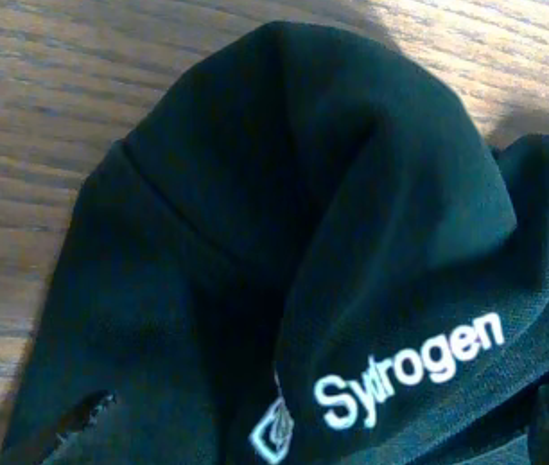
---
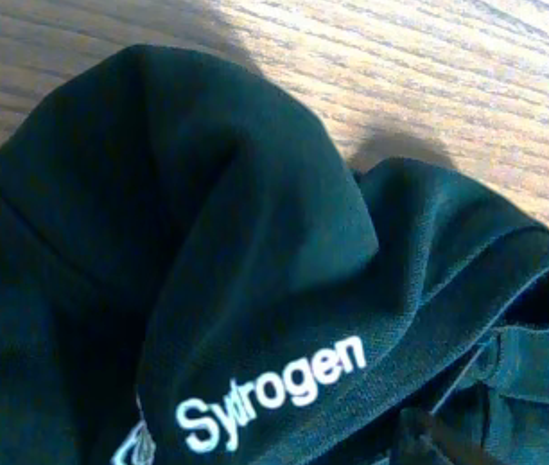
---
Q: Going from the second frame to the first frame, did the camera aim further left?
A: Yes.
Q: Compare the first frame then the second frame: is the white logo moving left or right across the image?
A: Left.
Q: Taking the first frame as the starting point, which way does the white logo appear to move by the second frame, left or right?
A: Left.
